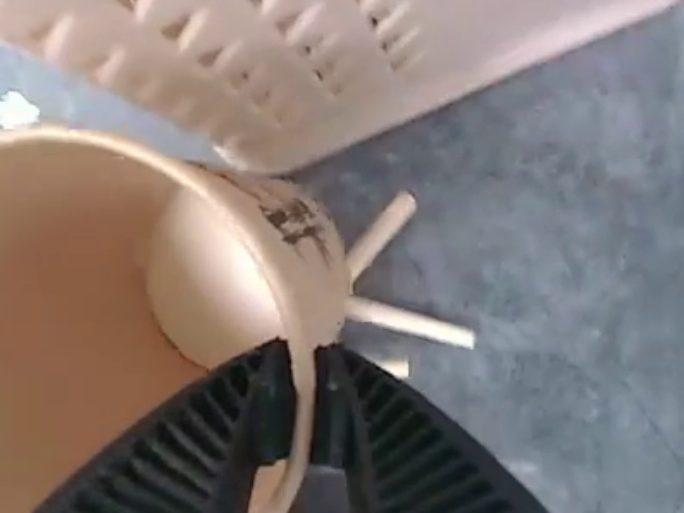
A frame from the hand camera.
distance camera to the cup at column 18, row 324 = 171 mm
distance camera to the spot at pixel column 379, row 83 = 195 mm
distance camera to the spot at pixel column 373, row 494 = 97 mm
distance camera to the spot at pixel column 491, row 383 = 211 mm
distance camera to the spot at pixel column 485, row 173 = 216 mm
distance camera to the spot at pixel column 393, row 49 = 174 mm
